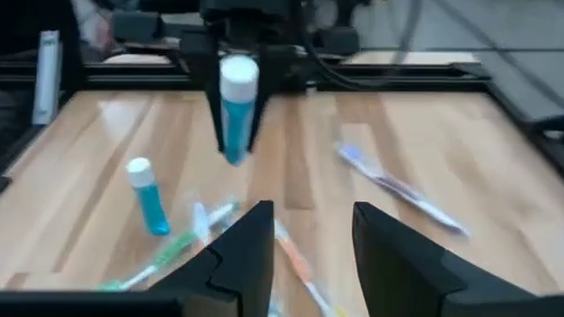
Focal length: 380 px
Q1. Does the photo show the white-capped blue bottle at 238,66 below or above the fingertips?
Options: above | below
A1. above

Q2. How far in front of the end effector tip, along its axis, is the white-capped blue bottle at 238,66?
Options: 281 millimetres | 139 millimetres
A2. 139 millimetres

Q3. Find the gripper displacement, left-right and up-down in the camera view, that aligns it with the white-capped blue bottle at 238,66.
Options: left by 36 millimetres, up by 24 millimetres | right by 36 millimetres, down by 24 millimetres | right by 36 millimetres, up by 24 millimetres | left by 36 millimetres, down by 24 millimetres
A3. left by 36 millimetres, up by 24 millimetres

